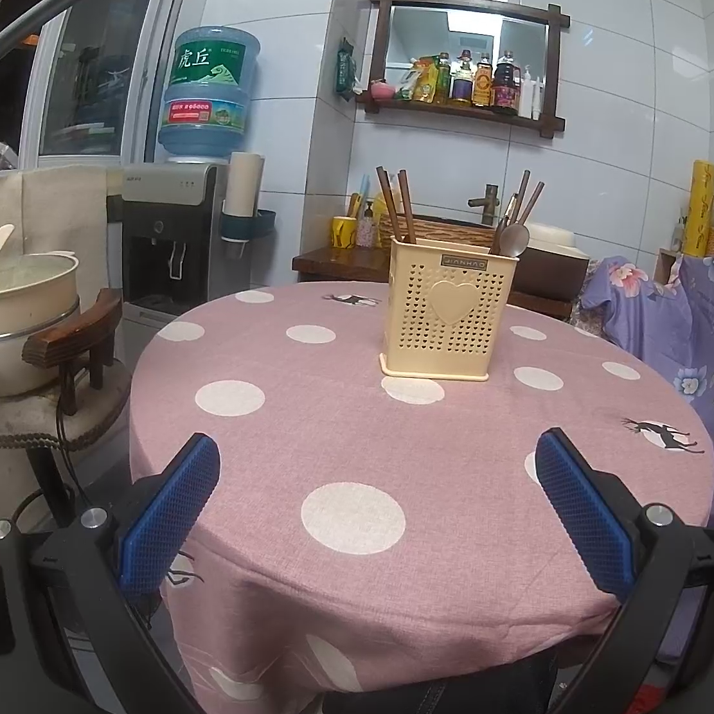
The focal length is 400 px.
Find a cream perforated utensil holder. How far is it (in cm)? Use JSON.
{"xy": [448, 308], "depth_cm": 43.5}
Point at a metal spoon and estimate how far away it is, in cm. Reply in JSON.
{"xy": [515, 241], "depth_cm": 42.5}
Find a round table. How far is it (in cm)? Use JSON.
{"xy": [350, 437], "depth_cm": 33.3}
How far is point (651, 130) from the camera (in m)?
1.135
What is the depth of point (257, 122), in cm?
106.7
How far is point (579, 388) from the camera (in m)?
0.475
